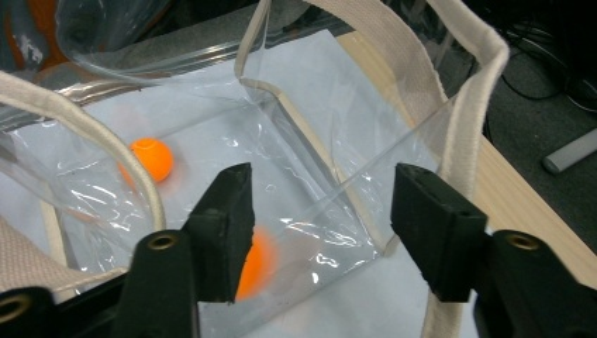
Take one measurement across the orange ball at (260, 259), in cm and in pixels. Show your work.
Real size ≈ 5.4 cm
Opposite edges: (249, 298), (268, 235)
Apparent size = sqrt((268 - 249)^2 + (298 - 235)^2) = 66 px
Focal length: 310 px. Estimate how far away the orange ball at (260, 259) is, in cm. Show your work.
Depth = focal length * real size / apparent size = 310 * 5.4 / 66 = 25.4 cm
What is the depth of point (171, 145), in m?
0.304
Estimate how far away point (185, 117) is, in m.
0.319
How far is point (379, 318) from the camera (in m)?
0.250
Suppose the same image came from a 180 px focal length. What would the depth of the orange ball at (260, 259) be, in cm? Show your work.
Depth = focal length * real size / apparent size = 180 * 5.4 / 66 = 14.7 cm
